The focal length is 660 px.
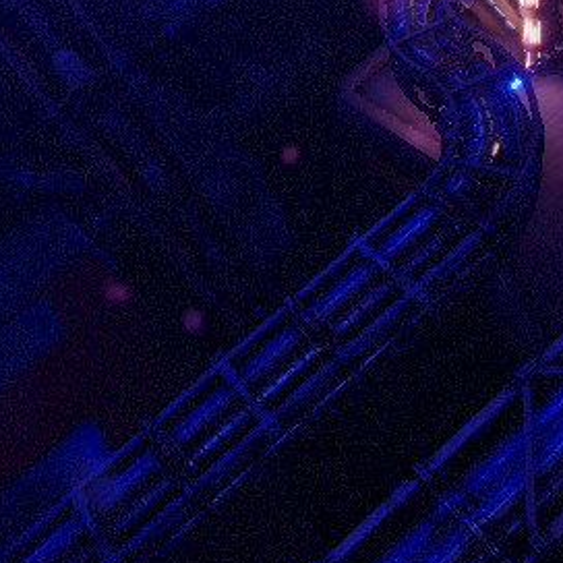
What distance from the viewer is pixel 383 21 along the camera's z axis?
2263 cm

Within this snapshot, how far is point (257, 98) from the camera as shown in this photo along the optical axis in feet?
203

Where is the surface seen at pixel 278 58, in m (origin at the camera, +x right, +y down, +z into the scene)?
(-0.37, -21.25, 61.01)

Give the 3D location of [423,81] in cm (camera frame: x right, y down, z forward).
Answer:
(450, -648, 2097)

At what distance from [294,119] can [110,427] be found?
1607 inches

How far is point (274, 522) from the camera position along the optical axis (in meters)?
25.8

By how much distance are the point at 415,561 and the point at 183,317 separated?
148ft

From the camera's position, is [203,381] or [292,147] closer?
[203,381]

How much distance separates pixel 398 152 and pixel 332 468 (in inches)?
696

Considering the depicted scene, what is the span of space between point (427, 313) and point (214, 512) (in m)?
7.65

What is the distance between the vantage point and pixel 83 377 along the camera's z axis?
3195 cm

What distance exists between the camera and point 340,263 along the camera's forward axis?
1846 cm

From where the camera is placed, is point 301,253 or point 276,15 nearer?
point 301,253

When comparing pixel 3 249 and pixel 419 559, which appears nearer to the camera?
pixel 419 559

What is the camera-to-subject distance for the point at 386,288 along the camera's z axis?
18.2 meters

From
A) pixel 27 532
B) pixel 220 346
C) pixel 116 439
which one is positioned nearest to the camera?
pixel 27 532

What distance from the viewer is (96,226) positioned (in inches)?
2338

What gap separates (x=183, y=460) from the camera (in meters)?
17.5

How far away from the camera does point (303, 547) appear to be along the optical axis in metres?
25.0

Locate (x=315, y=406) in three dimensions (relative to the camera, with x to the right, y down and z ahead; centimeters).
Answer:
(85, 318, 1780)

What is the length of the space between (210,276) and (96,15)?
50.1m

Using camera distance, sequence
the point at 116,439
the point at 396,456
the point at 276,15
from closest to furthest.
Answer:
1. the point at 116,439
2. the point at 396,456
3. the point at 276,15

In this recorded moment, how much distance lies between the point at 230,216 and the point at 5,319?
13719 millimetres
